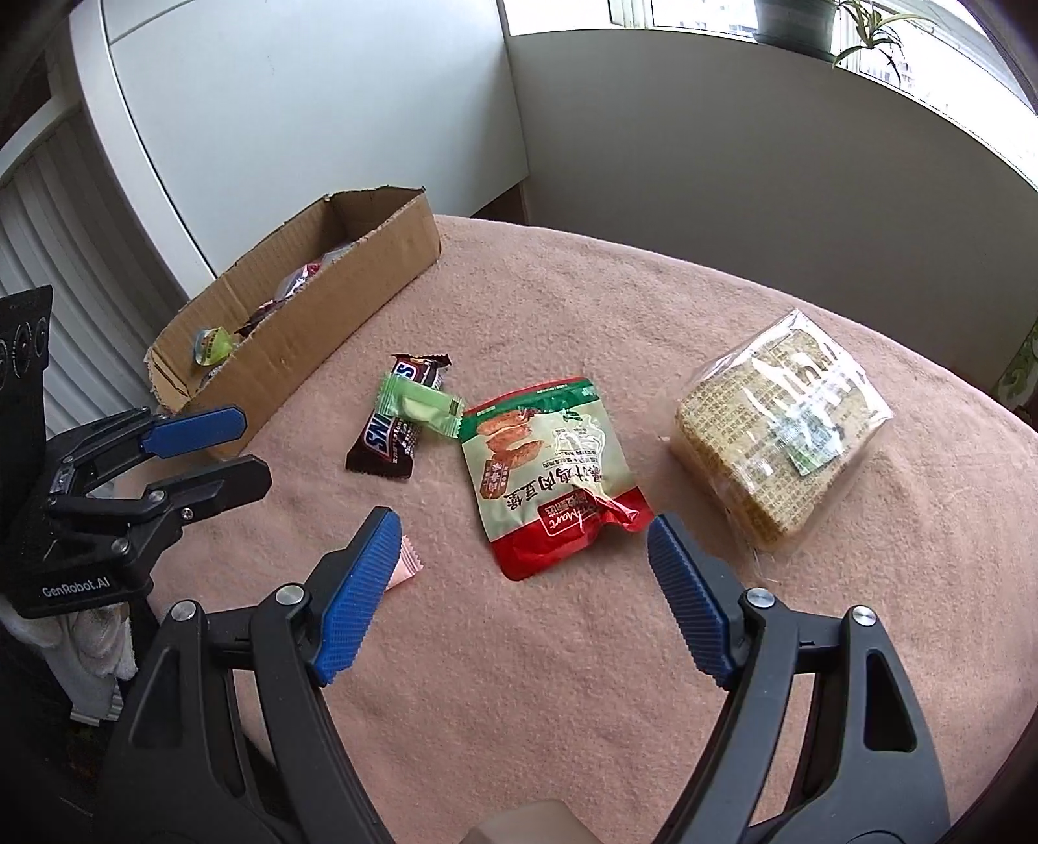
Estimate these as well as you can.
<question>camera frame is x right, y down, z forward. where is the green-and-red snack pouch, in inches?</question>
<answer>[0.5, 1.1, 6.8]</answer>
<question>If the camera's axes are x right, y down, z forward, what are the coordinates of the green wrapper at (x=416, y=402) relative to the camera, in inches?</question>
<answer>[-2.1, -0.1, 8.0]</answer>
